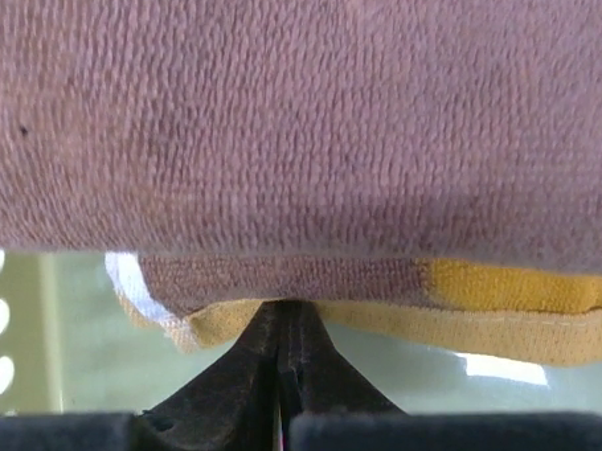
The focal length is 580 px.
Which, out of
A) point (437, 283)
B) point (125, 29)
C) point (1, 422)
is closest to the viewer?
point (1, 422)

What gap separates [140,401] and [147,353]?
1.5cm

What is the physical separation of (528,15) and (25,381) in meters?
0.144

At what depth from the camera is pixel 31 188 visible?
0.300 ft

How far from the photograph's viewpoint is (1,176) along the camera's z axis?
0.295 feet

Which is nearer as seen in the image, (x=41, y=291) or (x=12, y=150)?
(x=12, y=150)

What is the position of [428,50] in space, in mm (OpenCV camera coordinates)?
(19, -26, 87)

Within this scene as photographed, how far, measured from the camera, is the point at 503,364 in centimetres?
14.7

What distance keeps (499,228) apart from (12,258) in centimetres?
11.6

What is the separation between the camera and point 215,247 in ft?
0.329

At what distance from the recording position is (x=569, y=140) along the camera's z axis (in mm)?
86

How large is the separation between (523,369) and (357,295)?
5.7cm

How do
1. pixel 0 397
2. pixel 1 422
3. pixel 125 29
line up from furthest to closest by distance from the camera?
pixel 0 397 > pixel 125 29 > pixel 1 422

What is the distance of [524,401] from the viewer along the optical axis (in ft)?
0.488

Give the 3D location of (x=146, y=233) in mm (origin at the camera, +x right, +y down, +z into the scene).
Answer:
(-26, 1, 98)

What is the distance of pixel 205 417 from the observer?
2.96 inches

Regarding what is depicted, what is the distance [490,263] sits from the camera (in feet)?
0.340

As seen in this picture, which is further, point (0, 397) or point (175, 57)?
point (0, 397)

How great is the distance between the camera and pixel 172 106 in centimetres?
8.6

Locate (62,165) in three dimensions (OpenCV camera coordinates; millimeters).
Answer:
(-37, -9, 89)

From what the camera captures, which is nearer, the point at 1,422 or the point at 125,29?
the point at 1,422

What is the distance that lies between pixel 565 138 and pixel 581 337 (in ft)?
0.197

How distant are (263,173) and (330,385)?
0.113ft
